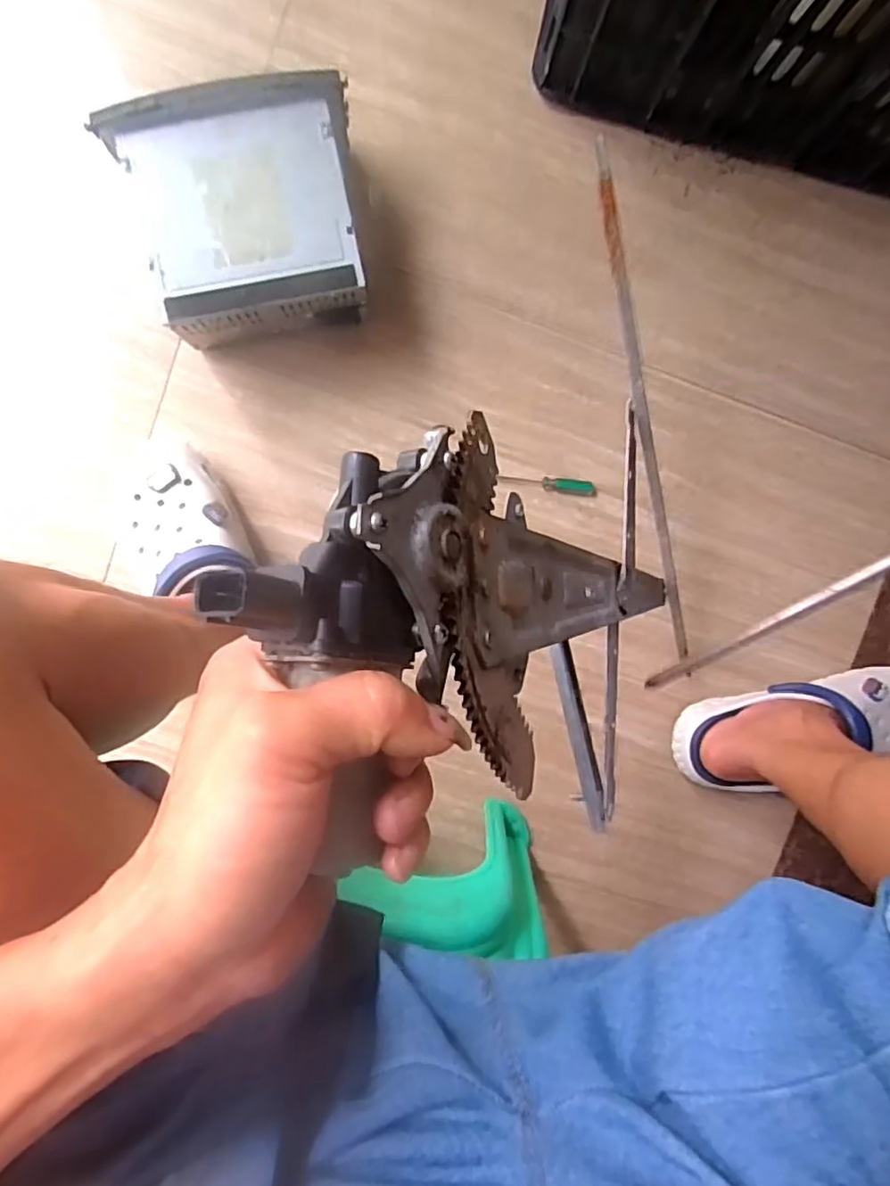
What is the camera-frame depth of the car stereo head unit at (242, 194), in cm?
58.9
